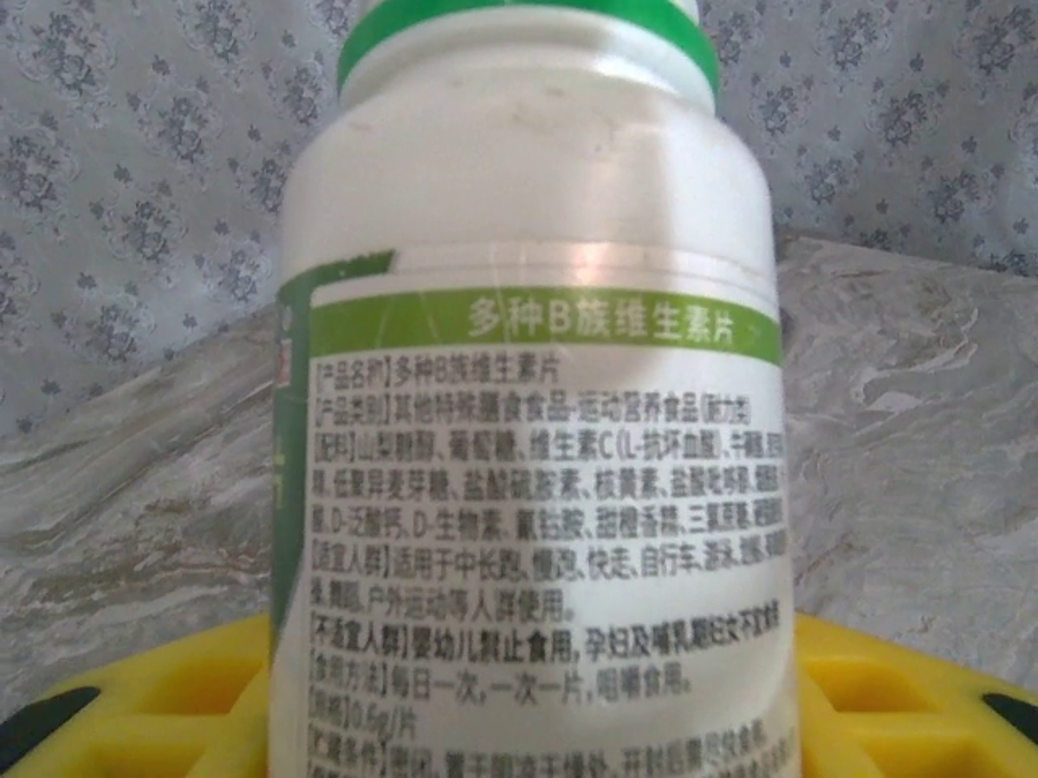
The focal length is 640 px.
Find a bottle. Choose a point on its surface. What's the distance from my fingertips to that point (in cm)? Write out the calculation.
Where the fingertips would meet: pixel (535, 629), depth ≈ 9.3 cm
Bottle: pixel (536, 582), depth ≈ 4.3 cm
Forward = object depth - fingertip depth = 4.3 - 9.3 = -5.0 cm
Right of the fingertips ≈ -0.1 cm
Down from the fingertips ≈ -2.2 cm
Distance = sqrt(forward^2 + right^2 + down^2) = sqrt((-5.0)^2 + (-0.1)^2 + (-2.2)^2) = 5.5 cm
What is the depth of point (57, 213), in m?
0.458
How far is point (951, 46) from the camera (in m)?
0.531
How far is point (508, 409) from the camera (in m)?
0.044
